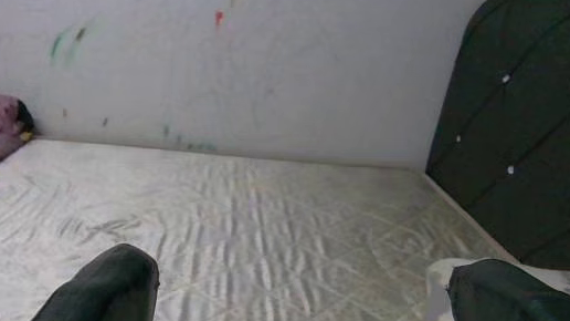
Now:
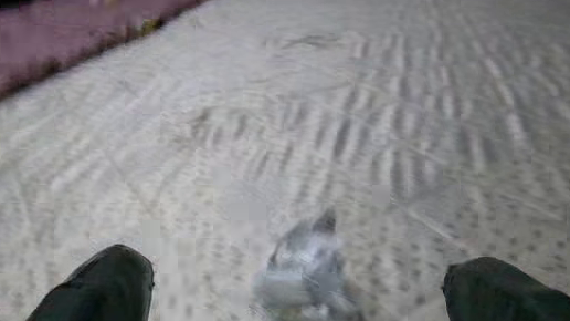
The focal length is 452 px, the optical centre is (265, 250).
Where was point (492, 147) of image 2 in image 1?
out of view
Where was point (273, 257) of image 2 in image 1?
out of view
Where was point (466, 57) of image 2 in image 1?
[247, 256]
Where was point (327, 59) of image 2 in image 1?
hidden
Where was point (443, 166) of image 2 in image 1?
out of view
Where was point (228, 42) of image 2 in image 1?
[24, 229]
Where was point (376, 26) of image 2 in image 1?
[176, 205]
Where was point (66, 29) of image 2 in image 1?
out of view
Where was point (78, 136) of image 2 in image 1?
out of view
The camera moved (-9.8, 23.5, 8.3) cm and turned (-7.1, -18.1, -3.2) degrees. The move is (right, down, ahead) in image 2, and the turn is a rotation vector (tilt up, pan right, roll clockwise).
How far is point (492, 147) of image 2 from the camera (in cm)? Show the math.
Same point in image 1: out of view, so can't triangulate
Depth ≈ 49.0 cm
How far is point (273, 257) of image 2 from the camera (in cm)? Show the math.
Same point in image 1: out of view, so can't triangulate
Depth ≈ 30.5 cm
